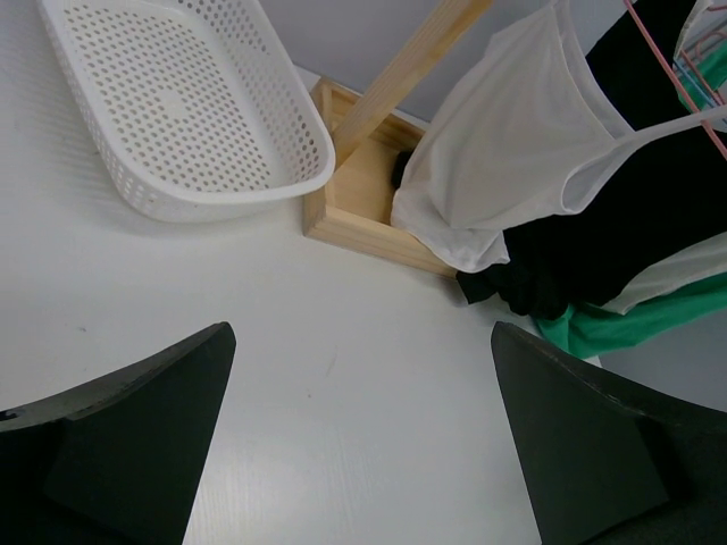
- Which of the spot at pixel x=353, y=421 and the spot at pixel x=329, y=267 is at the greater distance from the camera?
- the spot at pixel x=329, y=267
- What's the distance to the spot at pixel x=621, y=94 from the camera position?
- 54.1 cm
- Which is the more faraway one, the spot at pixel x=461, y=110 or the spot at pixel x=120, y=76?
- the spot at pixel x=461, y=110
- The spot at pixel x=329, y=267 and the spot at pixel x=120, y=76: distance?
- 31.1 cm
- What's the camera's distance to the spot at pixel x=450, y=144?
- 60.2 cm
